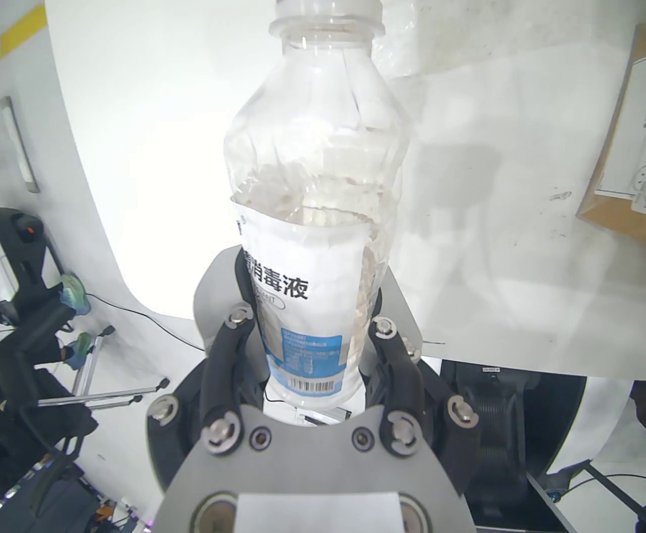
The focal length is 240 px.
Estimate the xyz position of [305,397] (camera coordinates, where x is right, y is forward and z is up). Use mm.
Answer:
(-5, 116, -63)

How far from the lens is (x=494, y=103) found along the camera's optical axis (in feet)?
0.452

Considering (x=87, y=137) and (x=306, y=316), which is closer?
(x=306, y=316)

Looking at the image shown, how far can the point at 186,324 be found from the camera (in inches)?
49.08

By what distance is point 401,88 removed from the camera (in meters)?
0.148

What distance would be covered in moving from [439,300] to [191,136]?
0.253 metres

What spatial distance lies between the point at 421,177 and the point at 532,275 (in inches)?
4.40

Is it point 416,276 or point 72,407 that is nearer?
point 416,276

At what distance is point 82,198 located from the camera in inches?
43.07

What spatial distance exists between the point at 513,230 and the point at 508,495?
0.786 m

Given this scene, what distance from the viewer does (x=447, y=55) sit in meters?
0.134

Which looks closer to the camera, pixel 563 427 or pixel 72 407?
pixel 563 427

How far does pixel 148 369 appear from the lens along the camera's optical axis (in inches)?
60.57

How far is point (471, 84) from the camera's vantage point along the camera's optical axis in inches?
5.40

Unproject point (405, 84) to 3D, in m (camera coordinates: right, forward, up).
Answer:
(0.057, 0.147, 0.117)

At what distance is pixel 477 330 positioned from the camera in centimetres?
20.2

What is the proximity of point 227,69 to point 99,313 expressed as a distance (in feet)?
6.107

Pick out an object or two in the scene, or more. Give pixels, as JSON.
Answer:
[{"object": "clear plastic bottle", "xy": [315, 212]}]
